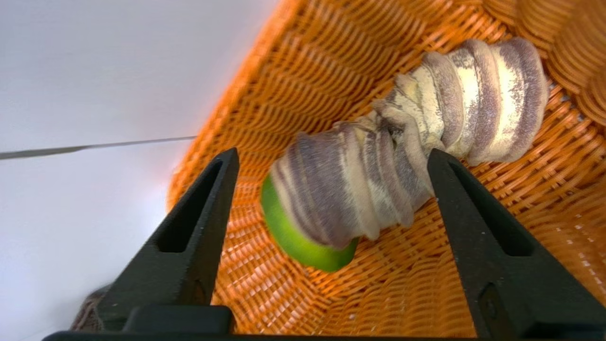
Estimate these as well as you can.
please estimate depth for the ridged tan roll seen at (402, 142)
Use cm. Number only.
=> 16
does the spot at pixel (378, 57) sit further than 8cm away from the lens
=> Yep.
Is the spot at pixel (32, 26) or is the spot at pixel (280, 89) the farther one from the camera?
=> spot at pixel (280, 89)
